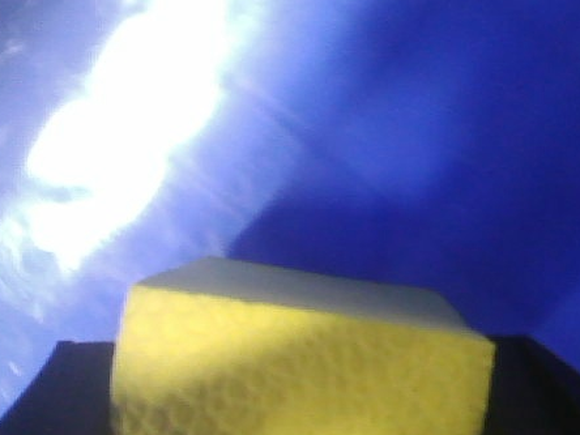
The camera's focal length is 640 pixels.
Camera distance of the surface at (199, 213)?
Options: 13.8 cm | 36.0 cm | 8.6 cm | 22.3 cm
13.8 cm
From the camera, how far is the yellow foam block located at (301, 419)?
Options: 38.0 cm | 18.4 cm | 78.5 cm | 8.9 cm
8.9 cm
what's the real distance the yellow foam block located at (301, 419) to the surface at (238, 346)
1.3 cm
Could you estimate how far the surface at (182, 361) is from the camera?
Options: 36.5 cm | 8.9 cm | 18.1 cm
8.9 cm
Can you tell how far the surface at (567, 340) is from the camera?
Options: 13.3 cm | 7.0 cm
13.3 cm
